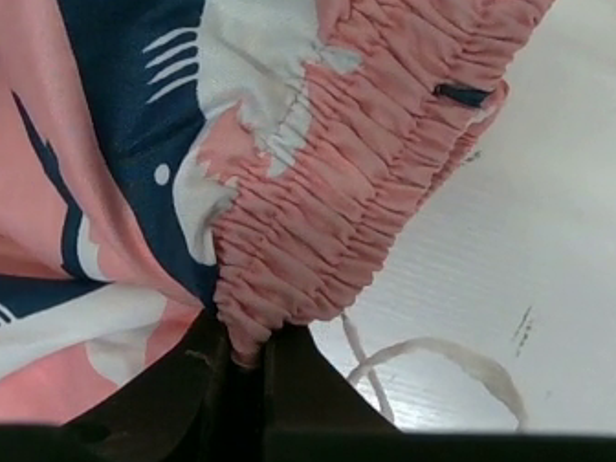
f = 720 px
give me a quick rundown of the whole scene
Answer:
A dark gripper at the bottom of the frame is at a pink garment with a navy and white shark-like print. The garment's gathered elastic band runs up toward the top right, and a pale cord loops out beside it. It's all on a white surface with a few dark scuffs.
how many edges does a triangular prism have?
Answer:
Nine edges
How far away does the white drawstring at column 477, row 363 sit from the point where this was shot? Roughly is fine. Say it as you would aloud.
Answer:
Thirty centimetres
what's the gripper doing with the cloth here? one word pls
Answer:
Grasping
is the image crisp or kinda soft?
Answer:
It's a bit soft and grainy, though the fabric folds are still readable.
